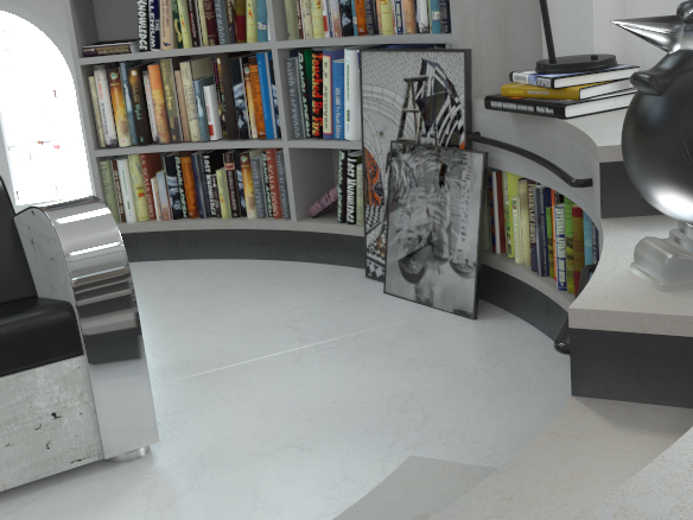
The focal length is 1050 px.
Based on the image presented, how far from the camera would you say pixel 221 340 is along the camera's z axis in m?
3.53

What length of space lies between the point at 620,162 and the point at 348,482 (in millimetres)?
981

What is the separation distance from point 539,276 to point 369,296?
76 cm

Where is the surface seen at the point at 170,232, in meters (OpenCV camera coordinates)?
(-0.77, -0.12, 4.59)

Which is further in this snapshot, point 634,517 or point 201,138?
point 201,138

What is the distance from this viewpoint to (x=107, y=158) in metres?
4.69

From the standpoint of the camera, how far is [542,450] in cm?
176

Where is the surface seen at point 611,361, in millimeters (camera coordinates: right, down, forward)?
(480, 184, 1911)

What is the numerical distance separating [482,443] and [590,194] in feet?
2.23

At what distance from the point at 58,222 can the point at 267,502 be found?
845mm

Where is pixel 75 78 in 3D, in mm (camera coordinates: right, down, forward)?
(-1272, -848, 4932)

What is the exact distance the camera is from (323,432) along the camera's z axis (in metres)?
2.74

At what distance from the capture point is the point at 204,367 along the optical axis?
10.8 ft

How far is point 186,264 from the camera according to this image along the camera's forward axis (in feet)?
14.9

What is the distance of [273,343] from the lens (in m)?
3.44

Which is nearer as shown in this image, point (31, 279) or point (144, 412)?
point (144, 412)

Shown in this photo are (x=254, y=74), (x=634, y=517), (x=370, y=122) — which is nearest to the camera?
(x=634, y=517)

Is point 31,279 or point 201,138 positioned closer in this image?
point 31,279

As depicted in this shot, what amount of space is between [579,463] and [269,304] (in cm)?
226

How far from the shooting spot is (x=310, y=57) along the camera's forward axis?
4195mm

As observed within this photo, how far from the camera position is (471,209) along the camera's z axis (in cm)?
345

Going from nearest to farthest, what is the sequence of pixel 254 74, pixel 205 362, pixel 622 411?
pixel 622 411, pixel 205 362, pixel 254 74

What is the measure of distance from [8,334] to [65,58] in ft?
8.96
